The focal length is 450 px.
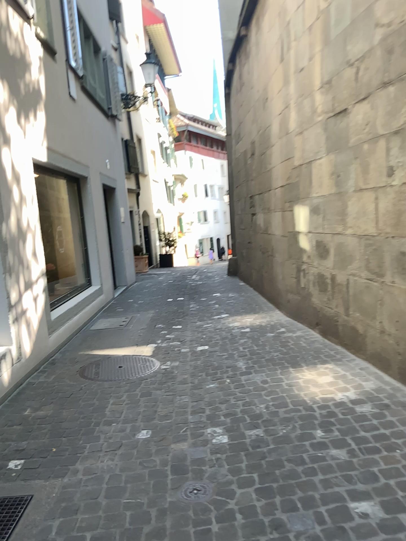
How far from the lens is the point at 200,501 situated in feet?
6.86

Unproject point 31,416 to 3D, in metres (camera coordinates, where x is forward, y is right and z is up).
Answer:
(3.18, -1.22, -1.04)

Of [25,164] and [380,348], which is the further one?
[25,164]

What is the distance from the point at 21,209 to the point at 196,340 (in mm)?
2214

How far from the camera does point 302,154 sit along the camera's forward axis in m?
4.68

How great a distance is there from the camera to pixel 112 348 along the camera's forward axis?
187 inches

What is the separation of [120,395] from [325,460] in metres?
1.71

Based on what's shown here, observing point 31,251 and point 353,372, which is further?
point 31,251

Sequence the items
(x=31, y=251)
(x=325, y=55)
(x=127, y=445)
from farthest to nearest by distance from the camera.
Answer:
(x=31, y=251) > (x=325, y=55) > (x=127, y=445)

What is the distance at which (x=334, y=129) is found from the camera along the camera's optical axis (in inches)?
152

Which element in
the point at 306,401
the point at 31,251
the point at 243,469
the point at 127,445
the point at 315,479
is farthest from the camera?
the point at 31,251

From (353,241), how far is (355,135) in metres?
0.83

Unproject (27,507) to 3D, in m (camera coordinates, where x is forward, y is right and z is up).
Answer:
(2.17, -0.85, -1.15)

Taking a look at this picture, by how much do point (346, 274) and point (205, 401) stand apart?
63.9 inches

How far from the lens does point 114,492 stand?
2225 millimetres

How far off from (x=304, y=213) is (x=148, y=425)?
2794 millimetres

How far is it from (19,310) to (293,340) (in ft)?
8.51

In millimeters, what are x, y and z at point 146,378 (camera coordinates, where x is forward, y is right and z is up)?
(3797, -489, -923)

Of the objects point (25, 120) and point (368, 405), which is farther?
point (25, 120)

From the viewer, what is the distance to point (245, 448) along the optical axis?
2500 millimetres

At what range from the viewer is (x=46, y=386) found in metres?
3.72

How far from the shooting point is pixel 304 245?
479 cm

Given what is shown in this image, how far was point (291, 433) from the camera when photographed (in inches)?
102
